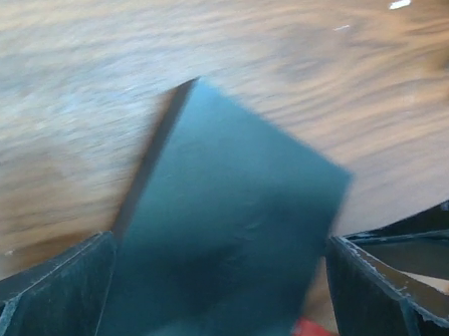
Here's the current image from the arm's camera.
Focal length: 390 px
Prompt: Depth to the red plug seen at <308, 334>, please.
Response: 21.0 centimeters.

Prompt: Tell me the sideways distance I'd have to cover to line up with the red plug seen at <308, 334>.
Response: Right: 4.5 centimeters.

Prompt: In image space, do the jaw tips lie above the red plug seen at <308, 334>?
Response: Yes.

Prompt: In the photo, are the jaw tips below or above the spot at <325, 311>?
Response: Above.

